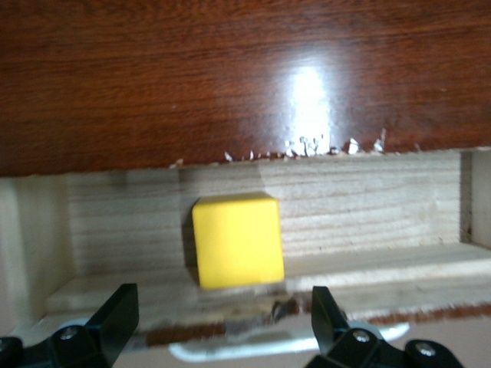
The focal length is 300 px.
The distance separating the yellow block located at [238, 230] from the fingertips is 3.5 cm.
